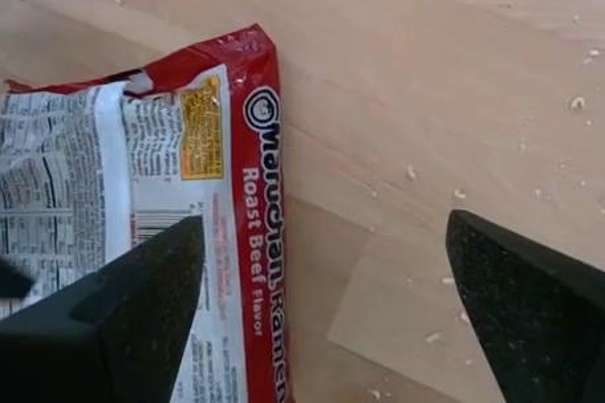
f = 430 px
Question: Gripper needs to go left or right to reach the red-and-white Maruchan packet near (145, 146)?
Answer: That's left.

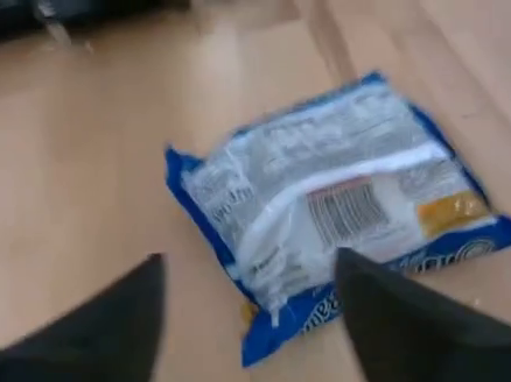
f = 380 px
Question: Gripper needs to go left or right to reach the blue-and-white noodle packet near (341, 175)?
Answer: That's right.

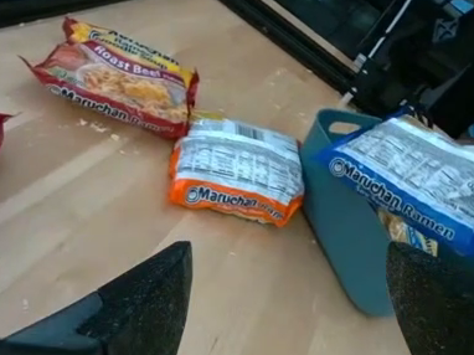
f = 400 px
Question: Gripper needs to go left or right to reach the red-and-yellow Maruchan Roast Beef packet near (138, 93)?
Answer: That's left.

